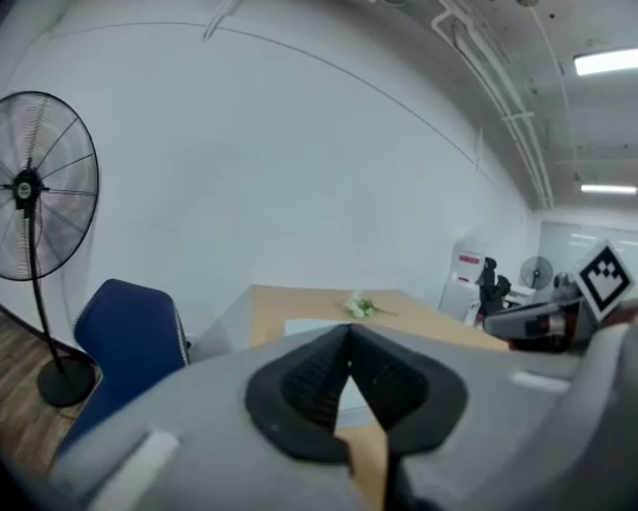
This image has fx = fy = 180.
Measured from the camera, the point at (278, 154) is 96 cm away.
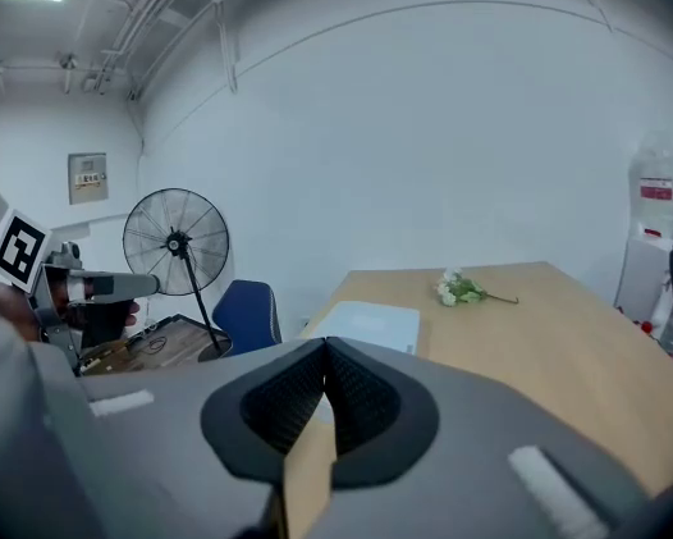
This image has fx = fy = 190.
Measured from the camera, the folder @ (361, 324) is 54 cm away.
